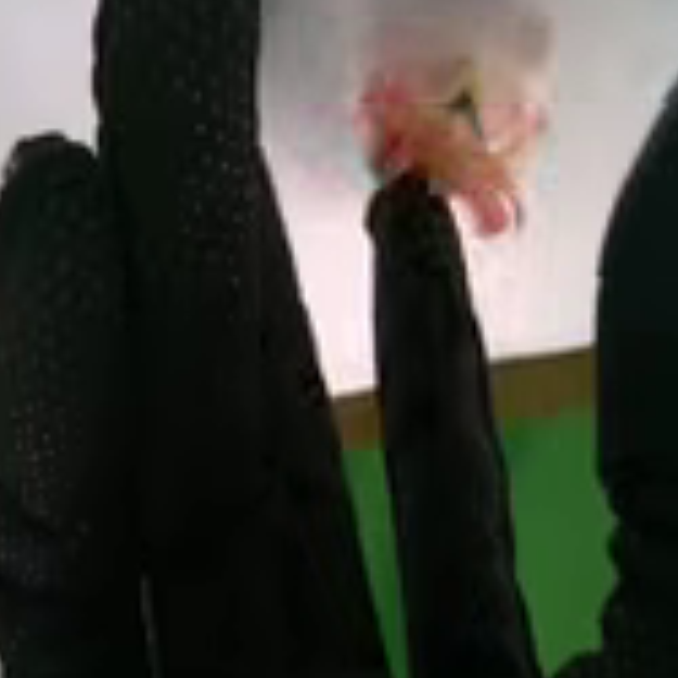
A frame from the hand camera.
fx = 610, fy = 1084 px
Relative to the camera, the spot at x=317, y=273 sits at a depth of 8.6 inches.
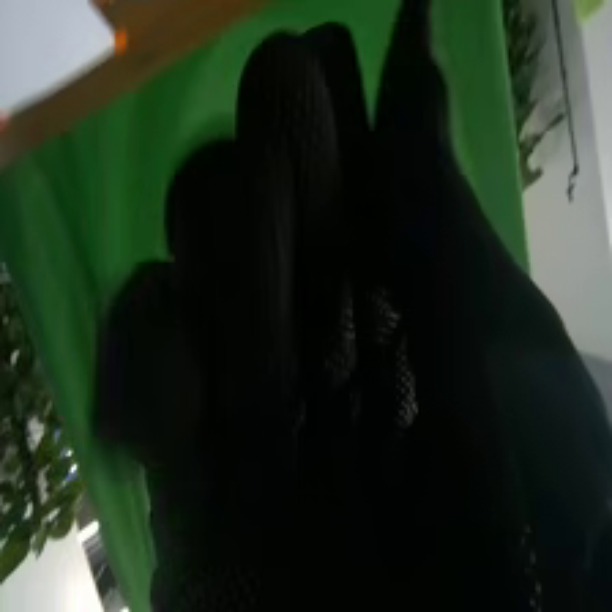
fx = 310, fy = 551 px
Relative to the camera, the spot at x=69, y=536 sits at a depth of 112.3 inches.
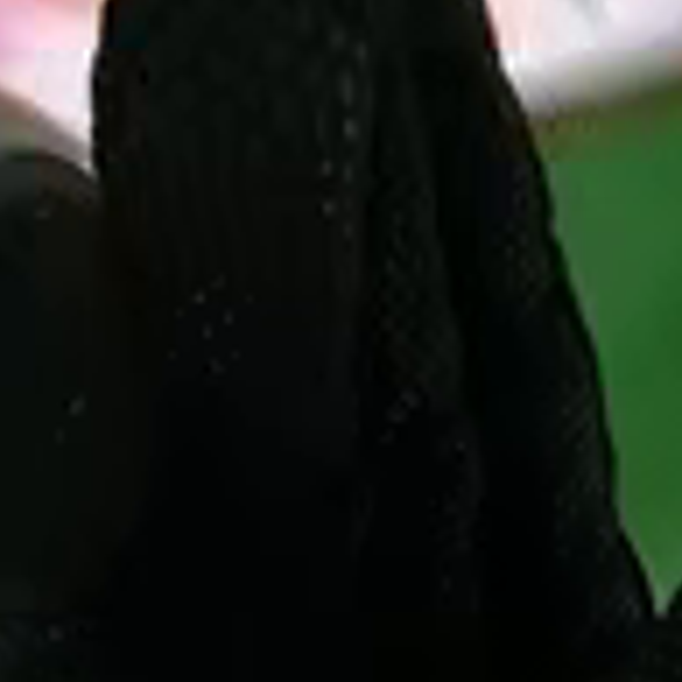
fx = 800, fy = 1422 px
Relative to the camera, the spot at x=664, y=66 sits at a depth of 16.0 inches.
